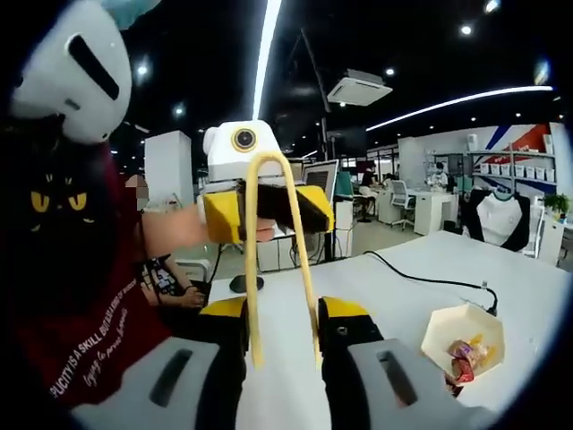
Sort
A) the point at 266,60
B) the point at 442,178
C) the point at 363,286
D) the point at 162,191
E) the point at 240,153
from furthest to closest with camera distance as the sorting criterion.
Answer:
the point at 162,191 > the point at 442,178 > the point at 266,60 > the point at 363,286 > the point at 240,153

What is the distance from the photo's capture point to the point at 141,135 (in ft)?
12.115

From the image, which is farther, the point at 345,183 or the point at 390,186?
the point at 390,186

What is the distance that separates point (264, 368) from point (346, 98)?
3590 millimetres

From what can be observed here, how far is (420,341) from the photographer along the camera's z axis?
22.1cm

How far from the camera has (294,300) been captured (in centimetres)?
44.1

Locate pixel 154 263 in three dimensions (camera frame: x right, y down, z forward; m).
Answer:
(-0.612, 0.236, 0.717)

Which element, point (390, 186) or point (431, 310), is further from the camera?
point (390, 186)

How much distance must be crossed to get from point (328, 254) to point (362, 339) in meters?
0.855

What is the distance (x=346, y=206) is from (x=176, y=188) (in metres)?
3.863

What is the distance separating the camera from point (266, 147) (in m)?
0.184

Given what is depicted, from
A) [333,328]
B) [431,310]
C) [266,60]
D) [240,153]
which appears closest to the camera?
[333,328]

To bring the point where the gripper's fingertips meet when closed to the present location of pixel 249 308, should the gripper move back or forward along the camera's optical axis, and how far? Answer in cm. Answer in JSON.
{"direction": "back", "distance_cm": 4.1}

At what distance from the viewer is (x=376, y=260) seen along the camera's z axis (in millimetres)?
611

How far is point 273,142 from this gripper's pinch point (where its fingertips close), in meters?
0.145

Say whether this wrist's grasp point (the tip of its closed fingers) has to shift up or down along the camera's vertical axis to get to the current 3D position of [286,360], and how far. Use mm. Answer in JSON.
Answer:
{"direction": "down", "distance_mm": 197}

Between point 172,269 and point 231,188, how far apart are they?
2.911 ft

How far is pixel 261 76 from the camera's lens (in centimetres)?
198.5

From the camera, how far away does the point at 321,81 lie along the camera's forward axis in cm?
46.1

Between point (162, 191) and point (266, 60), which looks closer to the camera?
point (266, 60)

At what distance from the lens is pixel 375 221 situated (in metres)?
3.978

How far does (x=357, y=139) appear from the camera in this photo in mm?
1724

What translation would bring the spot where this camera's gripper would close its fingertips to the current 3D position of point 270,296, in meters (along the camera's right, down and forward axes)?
(-0.046, 0.164, 0.337)

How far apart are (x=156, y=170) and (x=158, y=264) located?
13.807 feet

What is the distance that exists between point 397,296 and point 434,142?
18.601 ft

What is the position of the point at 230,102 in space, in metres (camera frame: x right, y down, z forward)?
(-1.108, -2.312, 3.317)

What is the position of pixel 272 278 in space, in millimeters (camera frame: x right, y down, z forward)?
(-35, 200, 565)
